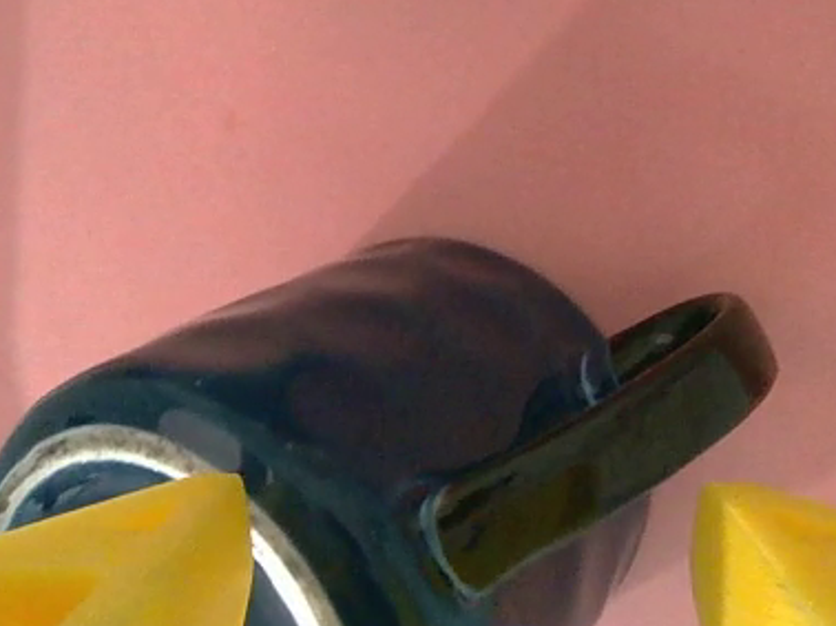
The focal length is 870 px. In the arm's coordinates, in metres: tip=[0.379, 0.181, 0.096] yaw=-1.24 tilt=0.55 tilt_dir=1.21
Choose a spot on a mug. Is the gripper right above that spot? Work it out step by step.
Mug: at (357, 399)
Going straight down, the gripper lands at: (512, 479)
Error right in the image ≈ -0.023 m
Error up in the image ≈ 0.006 m
Image right, in the arm's axes = (cos(yaw), sin(yaw)) = (cos(-1.24), sin(-1.24)) = (0.325, -0.946)
Image up, in the arm's axes = (-sin(yaw), cos(yaw)) = (0.946, 0.325)
Move = error right × image right + error up × image up = -0.023 × (0.325, -0.946) + 0.006 × (0.946, 0.325) = (-0.002, 0.024) m
New position = tip + move = (0.379, 0.181) + (-0.002, 0.024) = (0.377, 0.205) m
Length of the move = √((-0.002)² + 0.024²) = 0.024 m
Lined up (within 0.02 m)? 0.024 ≥ 0.02, so no
